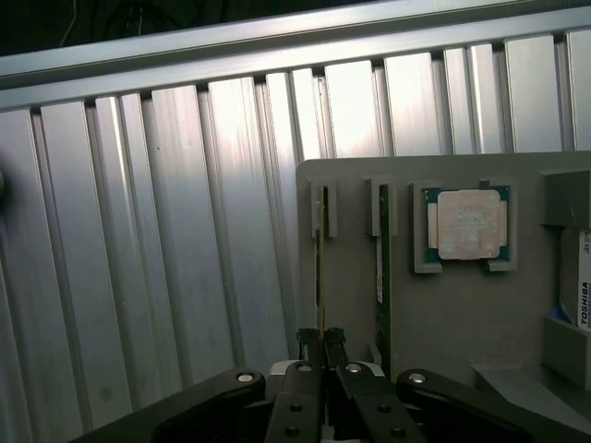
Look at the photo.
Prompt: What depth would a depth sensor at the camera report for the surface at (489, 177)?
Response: 235 mm.

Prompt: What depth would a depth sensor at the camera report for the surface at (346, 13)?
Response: 241 mm.

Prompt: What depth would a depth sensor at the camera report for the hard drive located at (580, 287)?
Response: 213 mm.

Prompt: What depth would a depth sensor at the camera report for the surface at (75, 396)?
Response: 265 mm.

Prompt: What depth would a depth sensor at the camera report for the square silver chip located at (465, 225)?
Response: 223 mm.

